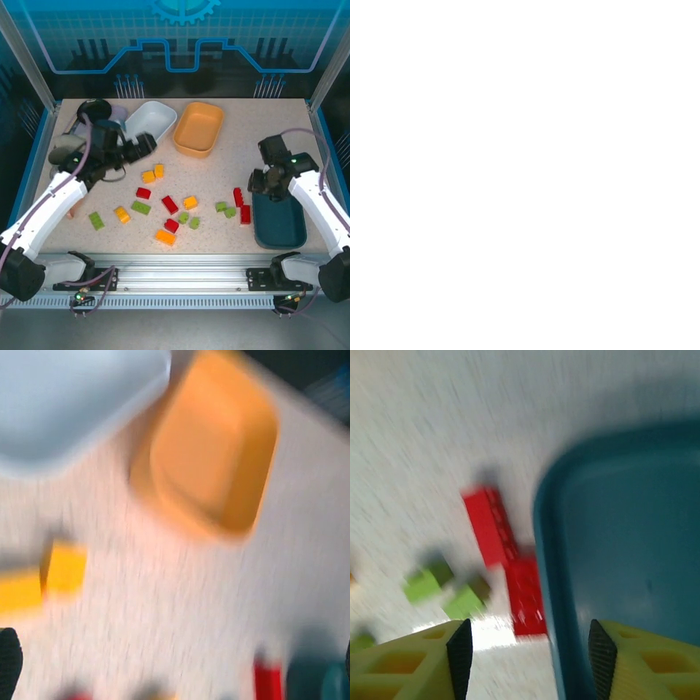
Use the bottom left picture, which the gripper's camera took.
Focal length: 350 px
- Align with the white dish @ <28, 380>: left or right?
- Left
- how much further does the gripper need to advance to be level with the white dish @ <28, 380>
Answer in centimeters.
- 30 centimeters
